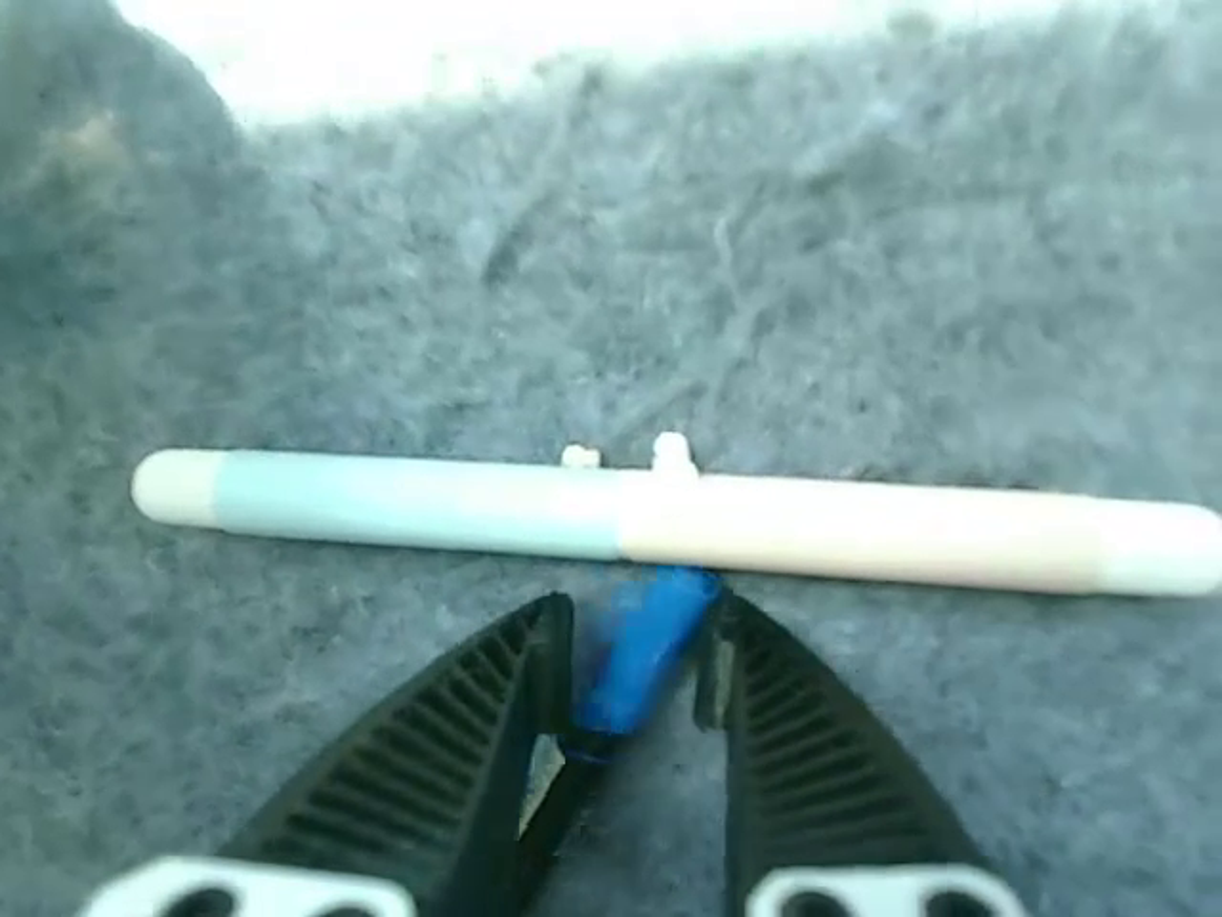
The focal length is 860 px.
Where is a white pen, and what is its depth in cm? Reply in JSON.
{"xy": [663, 514], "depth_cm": 11.2}
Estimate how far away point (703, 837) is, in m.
0.135
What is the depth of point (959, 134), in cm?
10.1
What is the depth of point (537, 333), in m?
0.118
